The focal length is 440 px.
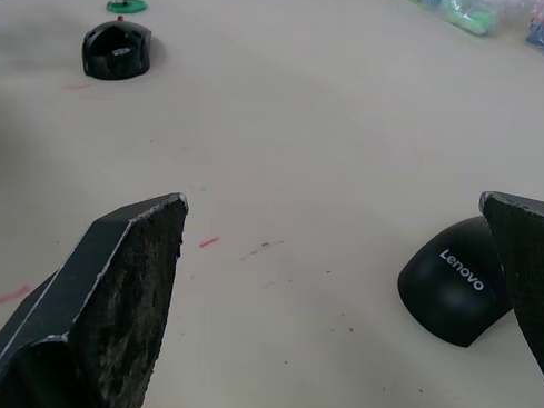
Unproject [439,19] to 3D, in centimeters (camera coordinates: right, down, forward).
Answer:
(22.8, -25.1, 57.1)

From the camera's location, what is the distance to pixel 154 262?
8.3 centimetres

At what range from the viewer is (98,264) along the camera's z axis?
0.216ft

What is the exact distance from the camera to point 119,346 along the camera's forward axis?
0.068 metres

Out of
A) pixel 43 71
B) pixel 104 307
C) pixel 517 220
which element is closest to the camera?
pixel 104 307

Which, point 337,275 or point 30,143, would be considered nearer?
point 337,275

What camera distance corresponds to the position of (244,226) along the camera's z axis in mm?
255

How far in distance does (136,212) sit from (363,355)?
0.482 ft

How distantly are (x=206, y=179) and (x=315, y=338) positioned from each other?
0.429ft

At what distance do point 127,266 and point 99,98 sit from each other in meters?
0.336

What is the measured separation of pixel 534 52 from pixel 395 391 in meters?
0.482

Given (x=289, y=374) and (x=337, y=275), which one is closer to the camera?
(x=289, y=374)

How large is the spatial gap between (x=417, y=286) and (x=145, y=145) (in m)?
0.208

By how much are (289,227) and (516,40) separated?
17.94 inches

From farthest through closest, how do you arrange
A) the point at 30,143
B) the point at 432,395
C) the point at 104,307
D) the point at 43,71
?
the point at 43,71
the point at 30,143
the point at 432,395
the point at 104,307

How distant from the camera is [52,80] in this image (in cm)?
39.0

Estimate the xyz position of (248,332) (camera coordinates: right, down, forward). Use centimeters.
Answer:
(-1.1, 5.8, 20.1)

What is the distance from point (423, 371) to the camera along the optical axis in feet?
0.623

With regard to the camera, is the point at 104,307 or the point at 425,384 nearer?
the point at 104,307

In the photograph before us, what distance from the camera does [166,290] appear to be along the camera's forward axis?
9.0cm

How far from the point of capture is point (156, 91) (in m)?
0.381

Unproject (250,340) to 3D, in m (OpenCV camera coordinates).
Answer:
(-0.009, 0.060, 0.198)

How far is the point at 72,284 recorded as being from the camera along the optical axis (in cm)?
6.4
